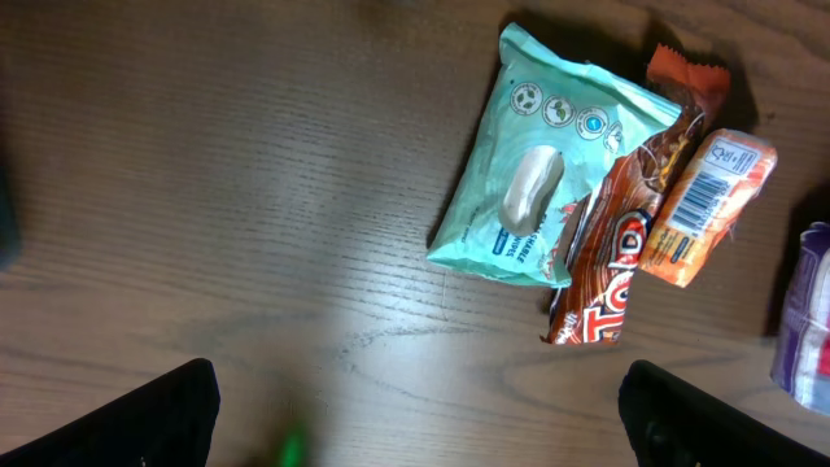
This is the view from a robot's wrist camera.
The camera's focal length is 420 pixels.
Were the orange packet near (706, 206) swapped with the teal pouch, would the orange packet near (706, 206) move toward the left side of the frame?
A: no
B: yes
B: yes
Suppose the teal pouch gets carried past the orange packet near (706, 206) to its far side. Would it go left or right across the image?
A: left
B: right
B: right
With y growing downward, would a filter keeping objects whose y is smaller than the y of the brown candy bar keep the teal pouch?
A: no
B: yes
B: yes
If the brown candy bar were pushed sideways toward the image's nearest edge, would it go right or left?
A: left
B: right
B: right
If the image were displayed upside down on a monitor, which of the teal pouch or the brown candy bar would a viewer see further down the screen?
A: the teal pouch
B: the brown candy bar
A: the teal pouch
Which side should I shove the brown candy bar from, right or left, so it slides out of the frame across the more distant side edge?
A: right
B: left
A: right
